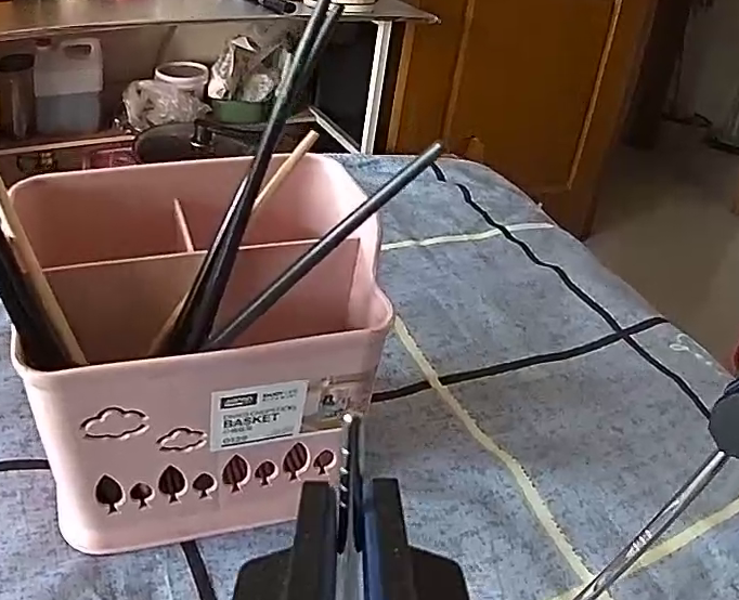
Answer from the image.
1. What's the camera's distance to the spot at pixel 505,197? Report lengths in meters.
0.625
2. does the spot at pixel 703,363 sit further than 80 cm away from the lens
nope
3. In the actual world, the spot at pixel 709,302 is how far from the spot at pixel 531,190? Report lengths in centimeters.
73.4
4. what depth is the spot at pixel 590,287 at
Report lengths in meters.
0.507
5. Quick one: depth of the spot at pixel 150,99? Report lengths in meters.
1.414
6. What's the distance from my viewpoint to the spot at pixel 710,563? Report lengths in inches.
11.9
